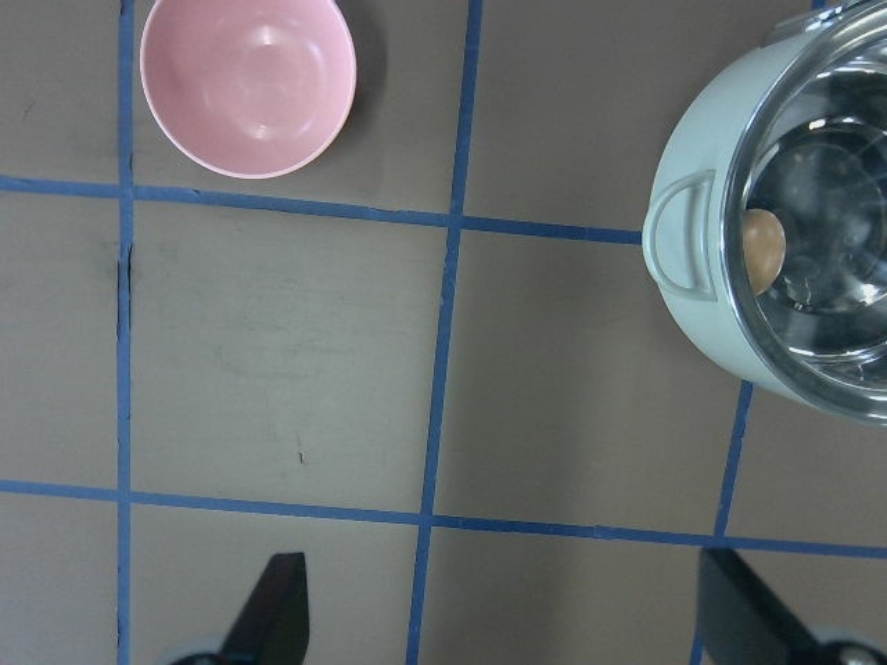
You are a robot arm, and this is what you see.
The distance from the camera to the pink bowl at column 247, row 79 is 0.446 meters.
Aligning the TCP with the pink bowl requires a shift to the left.
